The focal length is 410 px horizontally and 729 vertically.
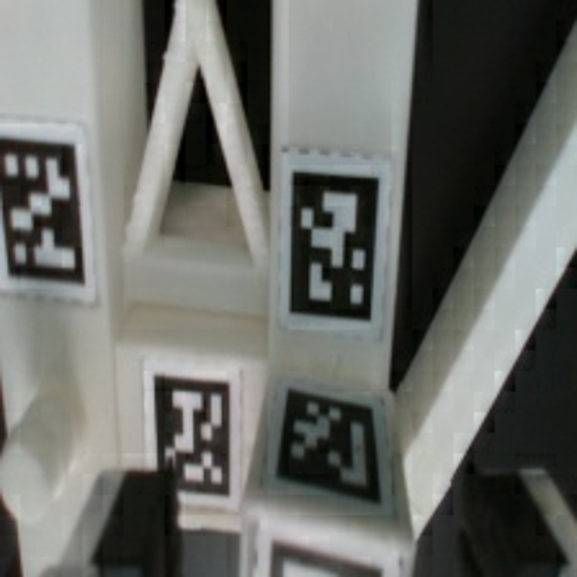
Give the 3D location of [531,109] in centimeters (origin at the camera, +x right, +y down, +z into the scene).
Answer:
(10.3, -4.2, 17.6)

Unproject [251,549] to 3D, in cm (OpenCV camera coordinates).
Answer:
(-0.8, 2.8, 7.6)

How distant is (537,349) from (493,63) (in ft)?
0.271

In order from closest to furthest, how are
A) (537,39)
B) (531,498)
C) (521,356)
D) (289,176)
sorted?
(531,498) < (289,176) < (537,39) < (521,356)

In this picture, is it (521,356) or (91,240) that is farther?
(521,356)

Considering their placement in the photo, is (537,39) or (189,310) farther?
(537,39)

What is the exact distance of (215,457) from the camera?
0.114 meters

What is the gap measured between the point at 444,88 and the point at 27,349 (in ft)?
0.539

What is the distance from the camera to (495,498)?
3.03 inches

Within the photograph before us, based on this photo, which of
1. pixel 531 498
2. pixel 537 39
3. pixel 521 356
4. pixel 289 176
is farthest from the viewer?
pixel 521 356

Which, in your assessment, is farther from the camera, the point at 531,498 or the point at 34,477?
the point at 34,477

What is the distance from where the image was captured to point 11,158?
10.1 cm

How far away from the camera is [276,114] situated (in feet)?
0.315

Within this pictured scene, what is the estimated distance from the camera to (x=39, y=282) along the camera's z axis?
0.352 ft

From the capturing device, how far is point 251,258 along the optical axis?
11.3 cm

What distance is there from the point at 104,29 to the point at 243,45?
0.076m

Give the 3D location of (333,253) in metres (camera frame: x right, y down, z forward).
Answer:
(0.010, -0.004, 0.100)

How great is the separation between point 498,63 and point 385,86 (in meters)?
0.108

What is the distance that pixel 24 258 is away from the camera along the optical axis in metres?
0.106

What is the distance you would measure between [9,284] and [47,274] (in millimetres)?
11

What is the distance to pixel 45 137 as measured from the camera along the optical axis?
100 mm

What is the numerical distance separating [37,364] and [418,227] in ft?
0.506

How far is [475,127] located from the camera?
181 millimetres
